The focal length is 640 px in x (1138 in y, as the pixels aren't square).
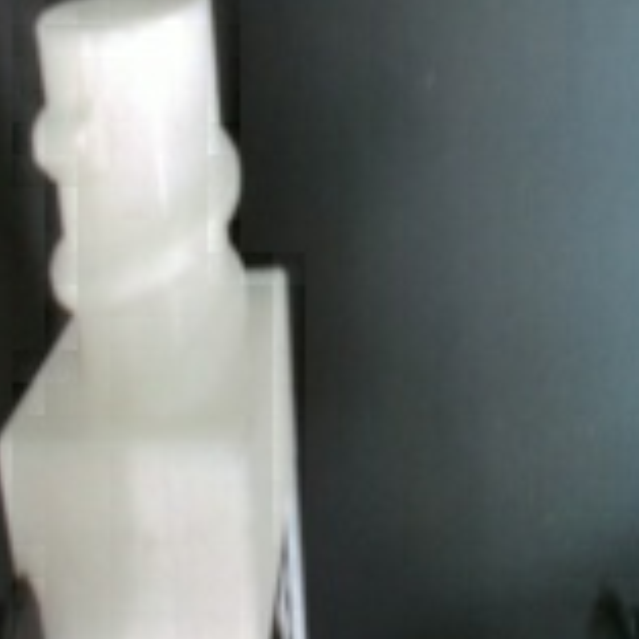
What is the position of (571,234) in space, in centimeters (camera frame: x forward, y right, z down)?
(11.4, 4.3, -0.8)

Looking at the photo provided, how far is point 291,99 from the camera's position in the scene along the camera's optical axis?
4.07 inches

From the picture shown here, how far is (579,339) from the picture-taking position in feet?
0.39

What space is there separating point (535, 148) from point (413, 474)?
3.9 centimetres

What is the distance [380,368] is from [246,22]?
41 millimetres

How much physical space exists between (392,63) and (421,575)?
56 mm

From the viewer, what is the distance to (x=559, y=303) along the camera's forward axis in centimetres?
11.7

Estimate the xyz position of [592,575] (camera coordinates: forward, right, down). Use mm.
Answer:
(130, 53, 28)

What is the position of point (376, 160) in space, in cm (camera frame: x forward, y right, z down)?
(10.7, 0.9, -1.5)

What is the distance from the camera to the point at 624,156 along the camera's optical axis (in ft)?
0.37

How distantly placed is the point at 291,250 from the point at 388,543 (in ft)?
0.13

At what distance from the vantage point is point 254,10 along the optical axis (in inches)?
3.92

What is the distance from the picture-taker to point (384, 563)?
0.12m

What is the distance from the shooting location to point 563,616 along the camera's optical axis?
0.13m

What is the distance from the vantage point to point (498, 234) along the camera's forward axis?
0.369 feet

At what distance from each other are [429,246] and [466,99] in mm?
15

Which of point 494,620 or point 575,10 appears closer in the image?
point 575,10

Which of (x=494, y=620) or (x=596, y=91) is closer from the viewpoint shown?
(x=596, y=91)

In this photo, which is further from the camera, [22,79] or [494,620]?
[494,620]

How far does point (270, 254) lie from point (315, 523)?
1.21 inches

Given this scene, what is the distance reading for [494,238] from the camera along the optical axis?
0.11 meters
